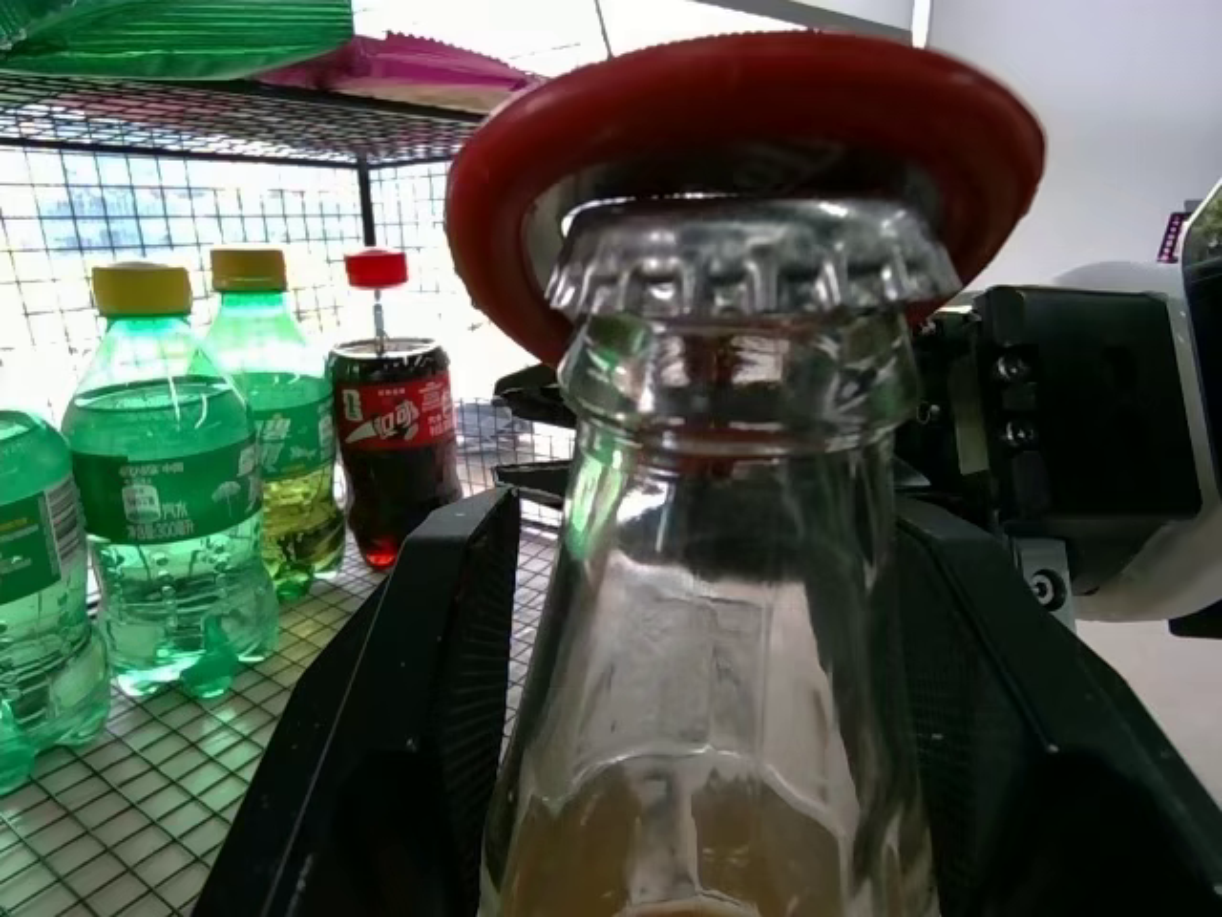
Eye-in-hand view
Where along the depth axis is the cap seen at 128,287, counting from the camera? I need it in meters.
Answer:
Approximately 0.263 m.
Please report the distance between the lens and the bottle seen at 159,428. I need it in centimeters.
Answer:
Approximately 25.9 cm.
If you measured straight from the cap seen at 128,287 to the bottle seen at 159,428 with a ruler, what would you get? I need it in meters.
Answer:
Approximately 0.052 m.
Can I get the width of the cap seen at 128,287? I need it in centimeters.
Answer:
Approximately 1.9 cm.
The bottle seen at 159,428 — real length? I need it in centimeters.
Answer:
Approximately 16.5 cm.
